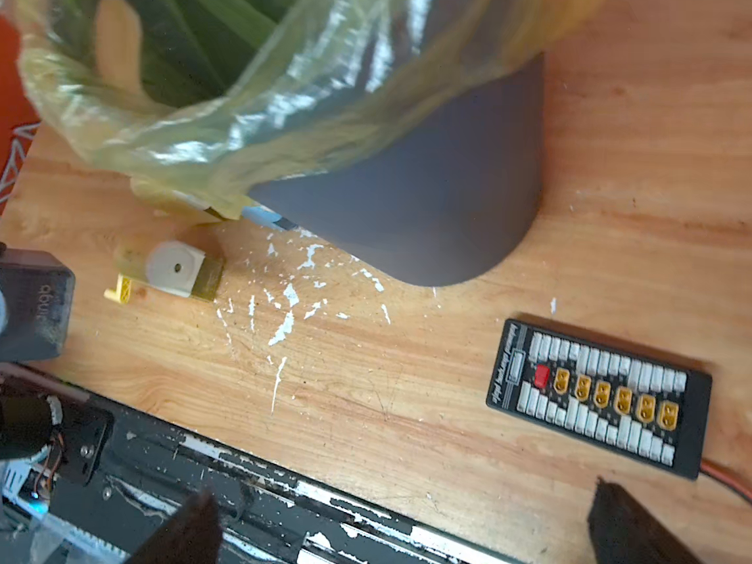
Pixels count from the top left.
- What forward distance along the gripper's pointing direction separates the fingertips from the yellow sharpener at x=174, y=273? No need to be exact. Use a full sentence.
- The axial distance from the jaws to the yellow sharpener at x=174, y=273 is 0.32 meters.
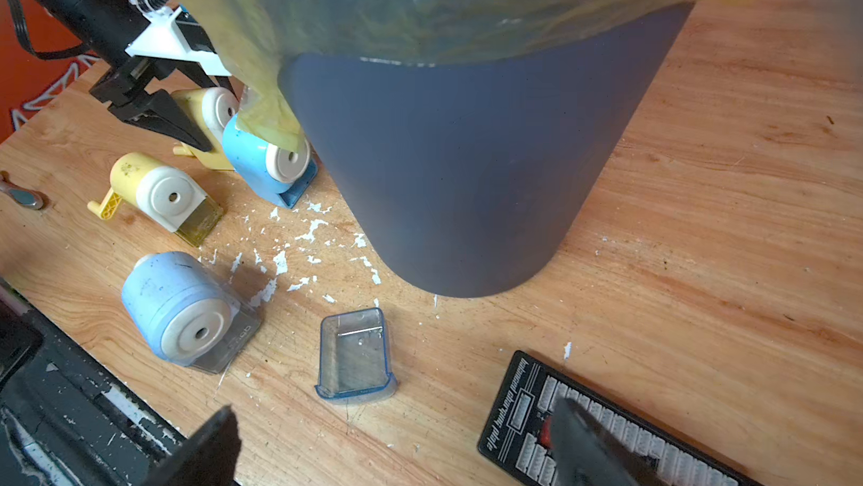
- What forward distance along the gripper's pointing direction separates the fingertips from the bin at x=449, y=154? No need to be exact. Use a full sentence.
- The axial distance from the jaws to the bin at x=449, y=154 is 0.08 meters.
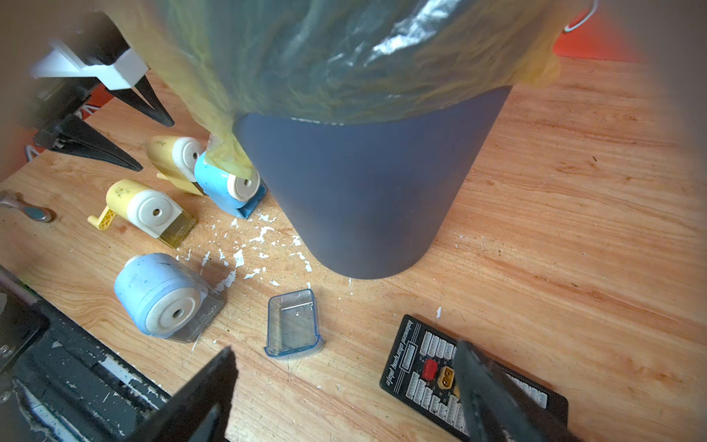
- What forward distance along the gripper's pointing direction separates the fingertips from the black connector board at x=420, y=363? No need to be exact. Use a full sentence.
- The axial distance from the jaws to the black connector board at x=420, y=363 is 0.09 meters.
